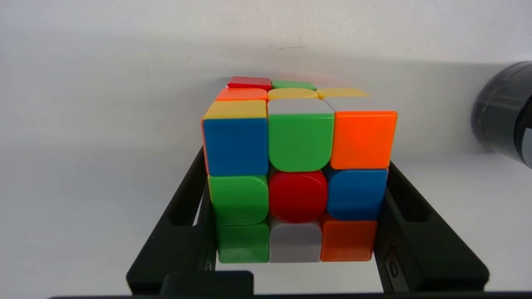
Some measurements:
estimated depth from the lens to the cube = 3.5 inches
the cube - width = 0.8 inches
